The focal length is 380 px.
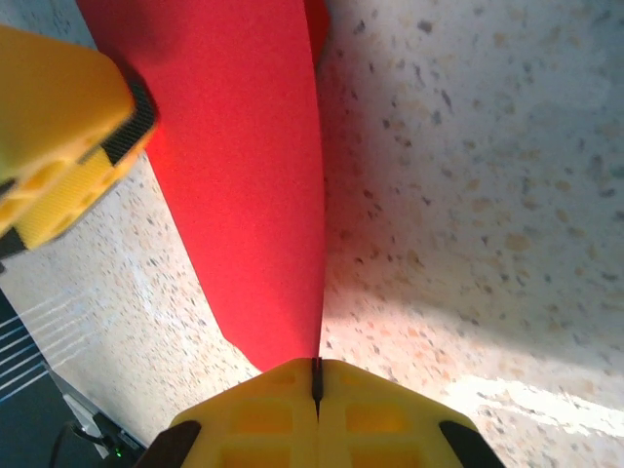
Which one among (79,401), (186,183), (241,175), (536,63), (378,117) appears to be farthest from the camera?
(79,401)

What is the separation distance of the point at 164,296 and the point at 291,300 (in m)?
0.104

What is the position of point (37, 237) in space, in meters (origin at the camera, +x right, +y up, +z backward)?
(-0.090, 0.000, -0.123)

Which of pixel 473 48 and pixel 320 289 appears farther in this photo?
pixel 320 289

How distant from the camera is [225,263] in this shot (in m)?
0.139

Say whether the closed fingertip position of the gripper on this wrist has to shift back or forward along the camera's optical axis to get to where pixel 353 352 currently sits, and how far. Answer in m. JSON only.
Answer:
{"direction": "forward", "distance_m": 0.032}

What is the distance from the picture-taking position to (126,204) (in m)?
0.178

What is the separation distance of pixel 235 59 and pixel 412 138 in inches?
1.88

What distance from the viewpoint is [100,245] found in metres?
0.223

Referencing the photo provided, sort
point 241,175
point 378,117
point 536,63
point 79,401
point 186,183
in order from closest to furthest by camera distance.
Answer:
point 536,63, point 378,117, point 241,175, point 186,183, point 79,401

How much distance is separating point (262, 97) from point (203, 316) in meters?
0.120

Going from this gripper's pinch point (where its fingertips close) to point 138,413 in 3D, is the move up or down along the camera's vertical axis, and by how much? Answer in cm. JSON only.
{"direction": "down", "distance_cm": 13.6}

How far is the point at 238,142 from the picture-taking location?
0.346 feet

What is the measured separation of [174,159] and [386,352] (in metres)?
0.094

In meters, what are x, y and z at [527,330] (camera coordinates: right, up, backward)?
(0.048, -0.020, -0.084)

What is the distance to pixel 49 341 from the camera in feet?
1.674

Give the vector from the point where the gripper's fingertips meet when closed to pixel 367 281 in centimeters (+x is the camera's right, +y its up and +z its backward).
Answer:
(1.4, 2.2, -1.4)

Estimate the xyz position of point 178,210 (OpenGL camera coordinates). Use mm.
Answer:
(-51, 11, -145)

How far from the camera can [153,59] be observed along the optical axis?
0.370 ft

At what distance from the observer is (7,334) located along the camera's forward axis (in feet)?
1.904

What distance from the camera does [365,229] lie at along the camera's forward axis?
0.099 meters

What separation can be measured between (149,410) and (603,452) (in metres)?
0.342

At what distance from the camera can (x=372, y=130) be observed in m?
0.085

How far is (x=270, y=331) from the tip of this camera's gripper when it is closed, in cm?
5.1

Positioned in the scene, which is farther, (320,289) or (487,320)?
(320,289)

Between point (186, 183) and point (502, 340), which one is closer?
point (502, 340)

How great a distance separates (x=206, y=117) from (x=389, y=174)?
0.185 ft
